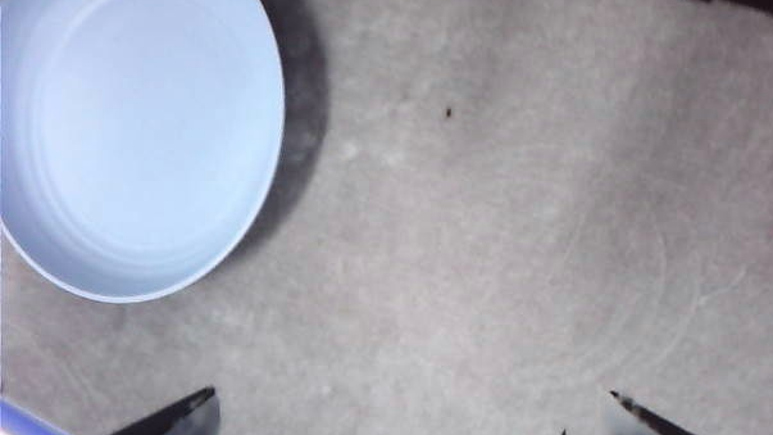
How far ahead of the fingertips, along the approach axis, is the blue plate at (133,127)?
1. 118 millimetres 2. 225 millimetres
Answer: 2. 225 millimetres
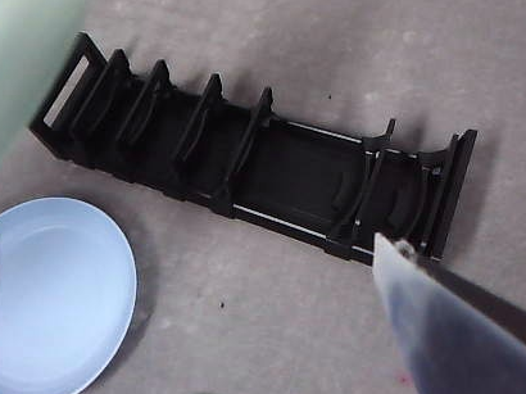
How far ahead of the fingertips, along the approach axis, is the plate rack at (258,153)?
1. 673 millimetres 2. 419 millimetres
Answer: 2. 419 millimetres
